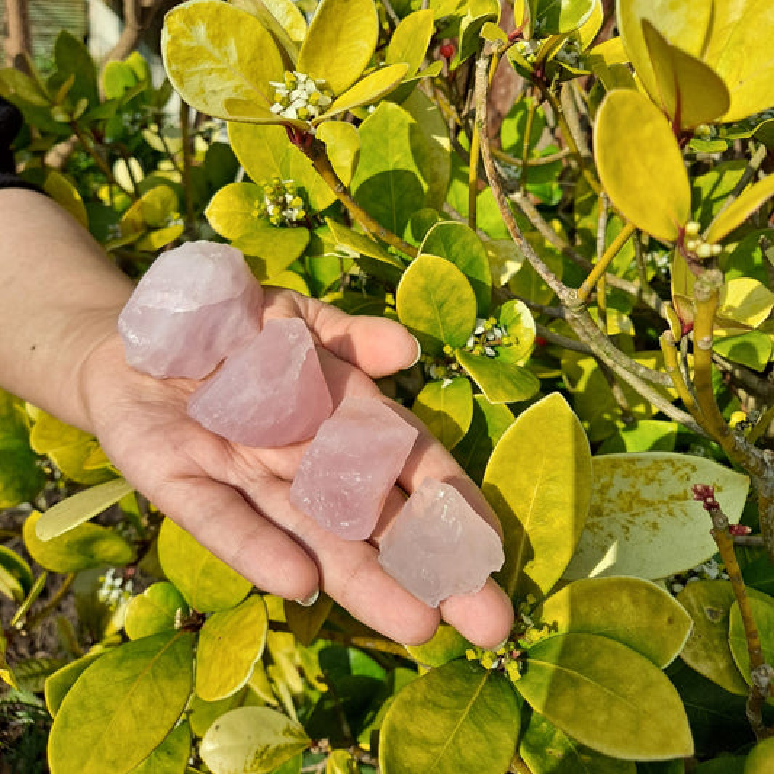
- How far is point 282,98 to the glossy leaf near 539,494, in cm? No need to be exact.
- ~16 cm.
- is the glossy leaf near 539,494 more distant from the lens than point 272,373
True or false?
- False.
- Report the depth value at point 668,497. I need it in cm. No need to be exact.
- ~41 cm.
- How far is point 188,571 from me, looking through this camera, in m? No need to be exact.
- ~0.44 m.
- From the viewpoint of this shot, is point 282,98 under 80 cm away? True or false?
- True.
